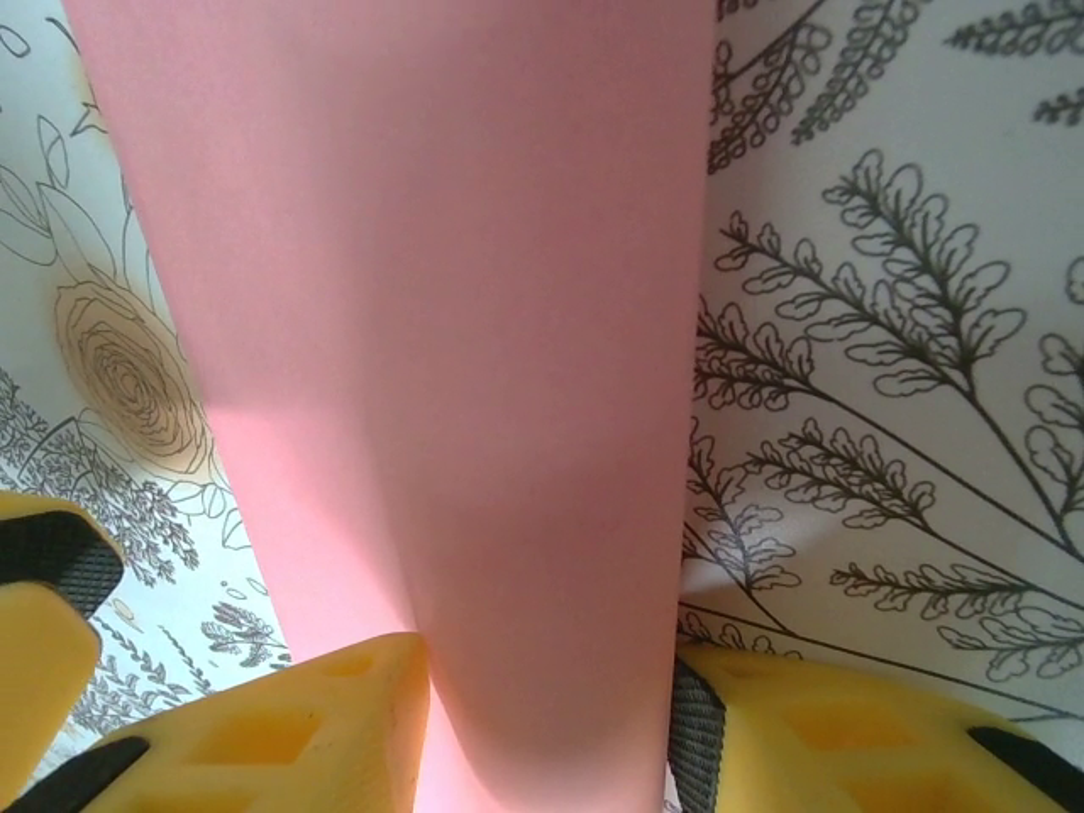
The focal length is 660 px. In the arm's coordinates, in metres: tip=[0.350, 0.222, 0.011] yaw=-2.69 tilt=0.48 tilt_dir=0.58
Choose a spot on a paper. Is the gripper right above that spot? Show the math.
Paper: pixel (424, 339)
Spot straight below the gripper: (555, 657)
Error right in the picture ≈ -0.014 m
Error up in the picture ≈ 0.048 m
Picture right, in the arm's axes = (cos(yaw), sin(yaw)) = (cos(-2.69), sin(-2.69)) = (-0.900, -0.436)
Picture up, in the arm's axes = (-sin(yaw), cos(yaw)) = (0.436, -0.900)
Move = error right × picture right + error up × picture up = -0.014 × (-0.900, -0.436) + 0.048 × (0.436, -0.900) = (0.034, -0.037) m
New position = tip + move = (0.350, 0.222) + (0.034, -0.037) = (0.384, 0.185) m
Length of the move = √(0.034² + (-0.037)²) = 0.050 m
Lined up (within 0.02 m)? 0.050 ≥ 0.02, so no
